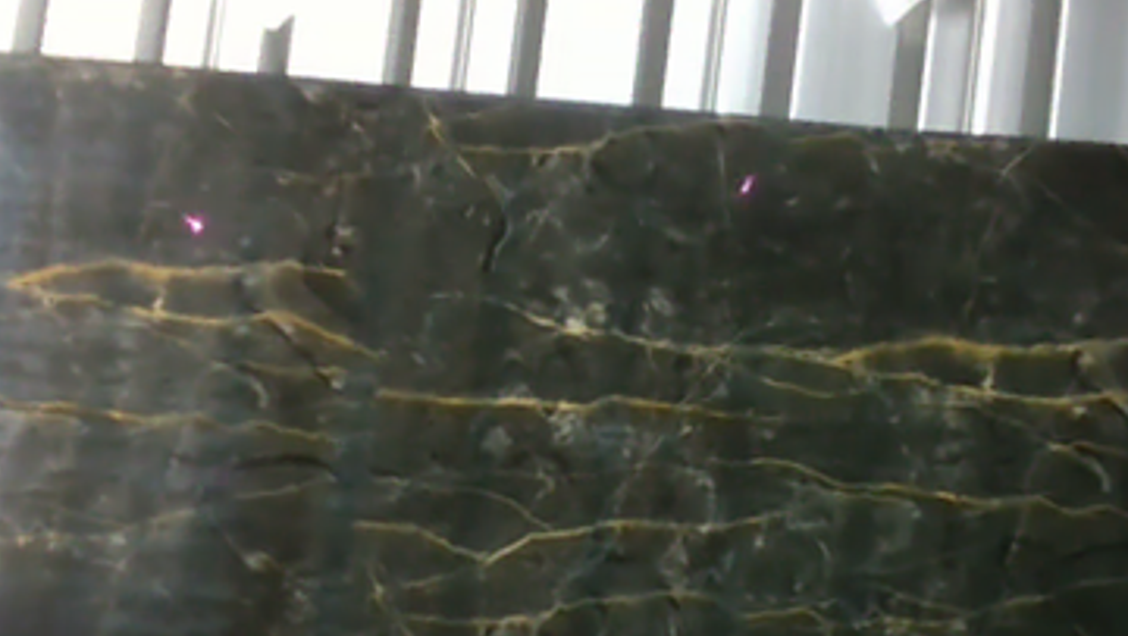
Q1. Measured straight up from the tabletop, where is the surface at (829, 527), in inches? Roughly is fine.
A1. 0

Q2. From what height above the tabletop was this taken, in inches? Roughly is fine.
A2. 17

